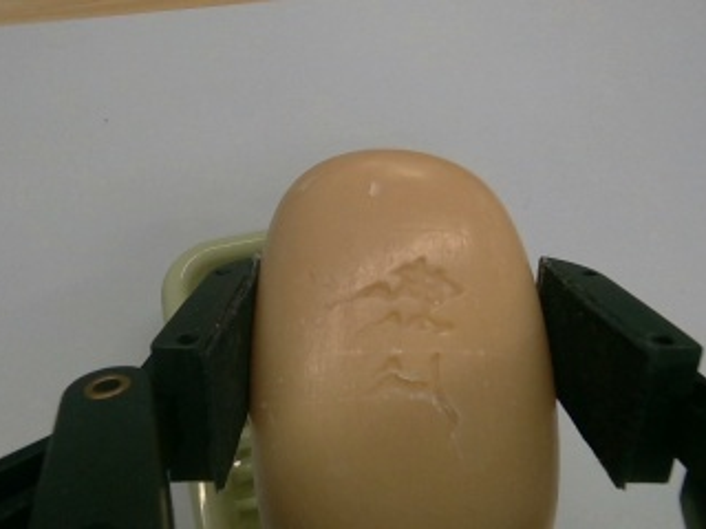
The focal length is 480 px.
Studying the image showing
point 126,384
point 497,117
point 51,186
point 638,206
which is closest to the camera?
point 126,384

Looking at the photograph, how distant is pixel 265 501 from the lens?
7.8 centimetres

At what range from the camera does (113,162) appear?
0.22m

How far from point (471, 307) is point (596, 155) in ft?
0.73

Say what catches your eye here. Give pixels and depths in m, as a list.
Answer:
- pale dish [201,258]: 0.163 m
- soap bar [400,353]: 0.077 m

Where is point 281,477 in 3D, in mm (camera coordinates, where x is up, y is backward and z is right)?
(-34, -76, -11)

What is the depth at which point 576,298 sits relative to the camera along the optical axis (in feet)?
0.27

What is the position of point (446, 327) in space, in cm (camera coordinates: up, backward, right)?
(-1.0, -7.9, 1.5)

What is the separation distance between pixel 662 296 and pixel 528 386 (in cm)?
17.7

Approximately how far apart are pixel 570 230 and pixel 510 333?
17.1 centimetres

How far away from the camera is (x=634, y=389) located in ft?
0.23

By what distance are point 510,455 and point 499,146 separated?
21.0 centimetres

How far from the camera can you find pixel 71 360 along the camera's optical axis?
0.17 m

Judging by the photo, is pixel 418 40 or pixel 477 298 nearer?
pixel 477 298

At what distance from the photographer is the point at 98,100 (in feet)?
0.78

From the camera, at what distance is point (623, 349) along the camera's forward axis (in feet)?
0.23

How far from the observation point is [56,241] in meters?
0.20

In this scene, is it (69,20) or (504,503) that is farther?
(69,20)
